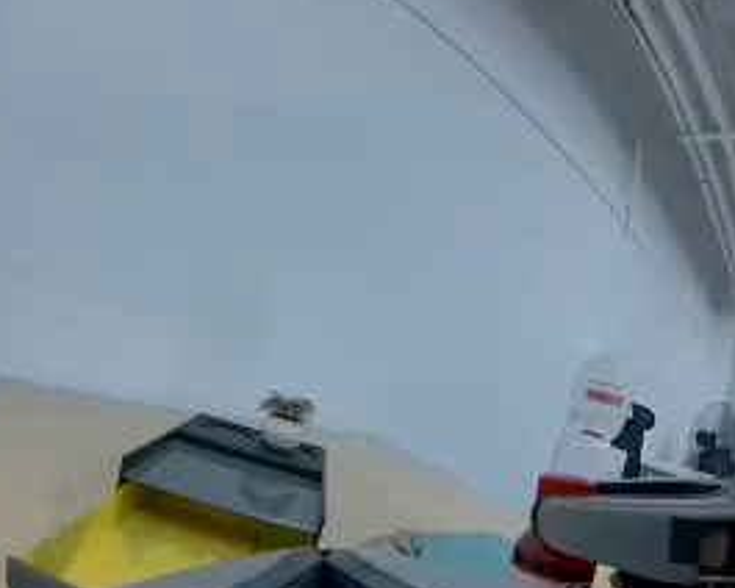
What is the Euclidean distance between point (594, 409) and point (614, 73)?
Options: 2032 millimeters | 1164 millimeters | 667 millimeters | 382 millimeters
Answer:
2032 millimeters
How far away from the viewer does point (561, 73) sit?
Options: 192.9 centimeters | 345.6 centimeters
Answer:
192.9 centimeters
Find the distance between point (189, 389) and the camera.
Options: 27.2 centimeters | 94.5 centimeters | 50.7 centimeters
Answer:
94.5 centimeters
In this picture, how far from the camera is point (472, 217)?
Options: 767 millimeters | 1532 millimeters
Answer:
1532 millimeters
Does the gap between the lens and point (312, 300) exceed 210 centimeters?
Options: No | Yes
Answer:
No
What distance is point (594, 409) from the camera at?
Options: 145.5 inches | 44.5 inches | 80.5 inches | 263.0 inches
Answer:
80.5 inches
